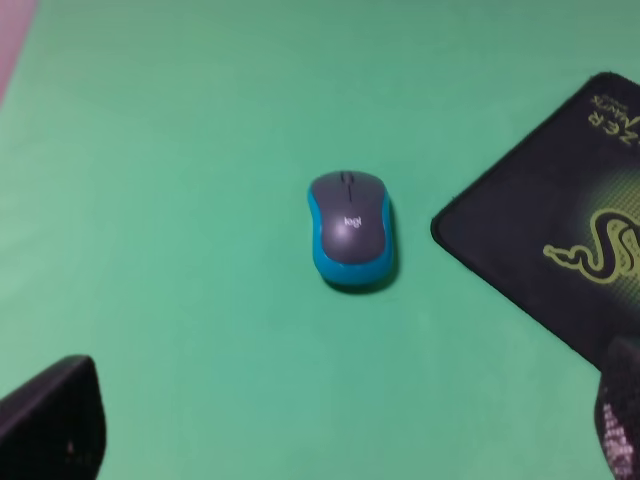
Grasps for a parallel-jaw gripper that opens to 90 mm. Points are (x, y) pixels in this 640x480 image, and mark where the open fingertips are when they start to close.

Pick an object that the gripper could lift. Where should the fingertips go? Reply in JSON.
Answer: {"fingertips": [[295, 234], [401, 230]]}

